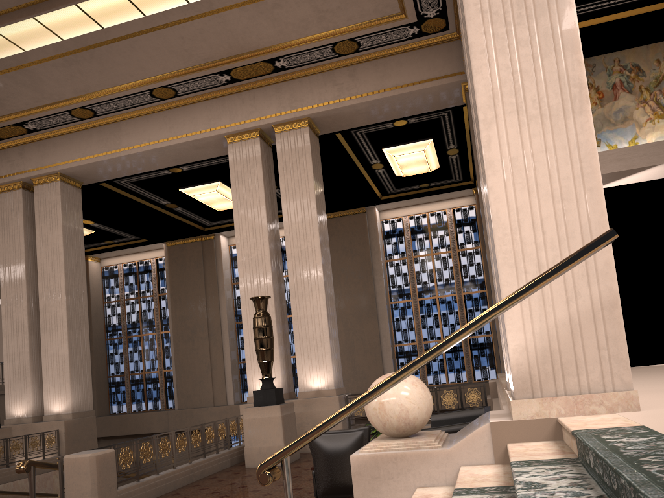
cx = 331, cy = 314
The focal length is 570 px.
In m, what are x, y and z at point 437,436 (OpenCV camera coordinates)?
(0.76, 0.87, 4.10)

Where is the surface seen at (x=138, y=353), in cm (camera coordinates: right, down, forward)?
(-684, 136, 2017)

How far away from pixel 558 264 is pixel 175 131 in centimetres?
1037

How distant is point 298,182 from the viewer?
36.5ft

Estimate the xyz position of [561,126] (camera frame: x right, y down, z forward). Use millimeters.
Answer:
(1490, -1217, 3702)

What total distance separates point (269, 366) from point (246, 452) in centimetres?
144

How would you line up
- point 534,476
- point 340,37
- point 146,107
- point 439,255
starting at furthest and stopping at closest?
point 439,255 → point 146,107 → point 340,37 → point 534,476

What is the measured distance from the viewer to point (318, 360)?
10.7 metres

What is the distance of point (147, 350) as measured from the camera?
20082mm

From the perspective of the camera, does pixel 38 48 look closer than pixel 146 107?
Yes

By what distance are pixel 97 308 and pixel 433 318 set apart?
1182 centimetres

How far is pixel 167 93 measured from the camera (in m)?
11.4

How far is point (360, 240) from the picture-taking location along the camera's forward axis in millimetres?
17629

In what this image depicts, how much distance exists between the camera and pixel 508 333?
12.1 ft

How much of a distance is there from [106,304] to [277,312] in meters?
11.9

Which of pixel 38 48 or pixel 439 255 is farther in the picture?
pixel 439 255

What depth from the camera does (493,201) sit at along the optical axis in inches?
149

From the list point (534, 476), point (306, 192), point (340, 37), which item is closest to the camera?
point (534, 476)

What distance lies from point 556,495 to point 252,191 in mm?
9989

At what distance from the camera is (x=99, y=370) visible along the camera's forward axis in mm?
20049

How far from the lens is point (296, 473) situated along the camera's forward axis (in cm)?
828

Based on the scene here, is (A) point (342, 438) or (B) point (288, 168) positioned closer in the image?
(A) point (342, 438)

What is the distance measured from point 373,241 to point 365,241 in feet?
0.80
